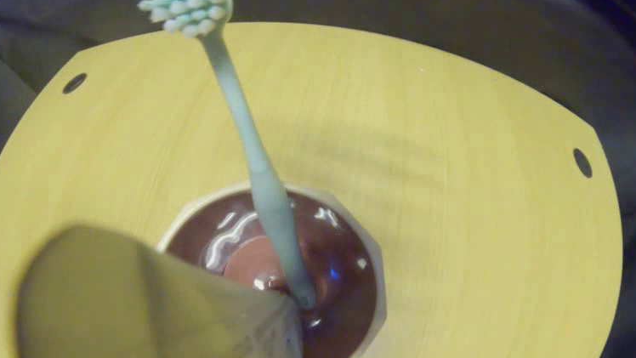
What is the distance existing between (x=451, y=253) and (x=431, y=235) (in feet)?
0.09

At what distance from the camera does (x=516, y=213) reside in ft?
0.80

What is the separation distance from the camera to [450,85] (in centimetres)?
32.0

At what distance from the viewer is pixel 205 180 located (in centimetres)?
23.5

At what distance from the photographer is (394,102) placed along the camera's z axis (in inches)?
11.66

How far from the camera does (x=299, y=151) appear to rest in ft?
0.85

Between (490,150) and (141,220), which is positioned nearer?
(141,220)

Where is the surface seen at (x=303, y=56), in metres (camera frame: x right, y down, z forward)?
(-0.012, -0.177, 0.323)

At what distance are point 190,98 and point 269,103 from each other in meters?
0.09

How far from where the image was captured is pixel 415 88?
0.31 metres

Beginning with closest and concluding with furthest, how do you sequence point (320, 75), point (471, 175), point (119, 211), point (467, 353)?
point (467, 353), point (119, 211), point (471, 175), point (320, 75)

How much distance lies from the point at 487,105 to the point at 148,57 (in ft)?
1.52

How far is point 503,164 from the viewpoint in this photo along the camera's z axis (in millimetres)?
270

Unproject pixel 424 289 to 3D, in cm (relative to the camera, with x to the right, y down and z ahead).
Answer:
(9.3, 9.7, 20.5)

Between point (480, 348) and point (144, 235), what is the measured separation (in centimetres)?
32.8

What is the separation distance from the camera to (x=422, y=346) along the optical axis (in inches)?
7.05

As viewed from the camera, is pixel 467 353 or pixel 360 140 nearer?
pixel 467 353
